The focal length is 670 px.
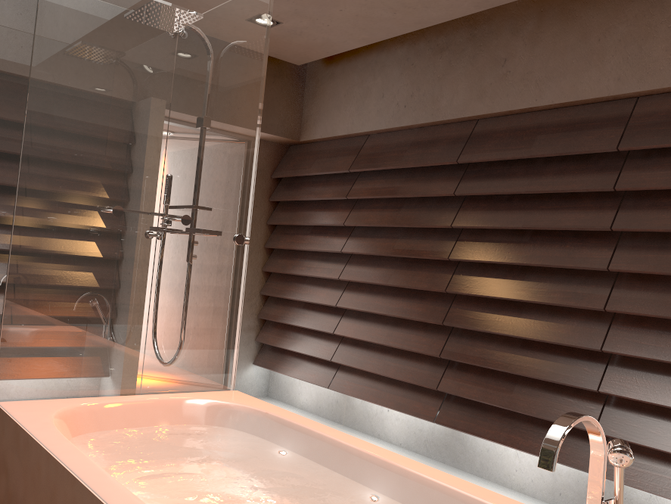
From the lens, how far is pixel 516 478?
143 inches

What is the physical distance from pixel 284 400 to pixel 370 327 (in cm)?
129

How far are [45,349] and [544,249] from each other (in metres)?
2.40

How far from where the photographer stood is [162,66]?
248 cm

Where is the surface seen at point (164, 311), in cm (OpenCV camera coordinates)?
(-64, 22, 253)

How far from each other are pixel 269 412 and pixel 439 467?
1.89 m

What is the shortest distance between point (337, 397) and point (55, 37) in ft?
10.7

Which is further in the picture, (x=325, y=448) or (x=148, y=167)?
(x=148, y=167)

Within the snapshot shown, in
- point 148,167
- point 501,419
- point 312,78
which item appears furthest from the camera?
point 312,78

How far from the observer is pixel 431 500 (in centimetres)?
176

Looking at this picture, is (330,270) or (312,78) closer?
(330,270)

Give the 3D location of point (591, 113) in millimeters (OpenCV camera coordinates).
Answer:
(1302, -703, 3405)

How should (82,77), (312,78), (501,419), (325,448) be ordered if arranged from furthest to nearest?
1. (312,78)
2. (501,419)
3. (82,77)
4. (325,448)

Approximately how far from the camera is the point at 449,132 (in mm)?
4138

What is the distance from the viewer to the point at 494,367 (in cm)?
358

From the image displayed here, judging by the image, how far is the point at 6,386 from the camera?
220 cm

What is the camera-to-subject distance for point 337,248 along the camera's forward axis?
4715mm

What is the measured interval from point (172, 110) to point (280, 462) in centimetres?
134

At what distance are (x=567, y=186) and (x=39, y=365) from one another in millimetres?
2512

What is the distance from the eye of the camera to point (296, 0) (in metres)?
3.74

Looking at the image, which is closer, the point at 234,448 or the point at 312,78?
the point at 234,448

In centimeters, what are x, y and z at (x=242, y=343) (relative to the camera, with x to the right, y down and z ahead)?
(-74, 72, 534)

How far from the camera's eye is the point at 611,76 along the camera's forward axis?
10.8ft
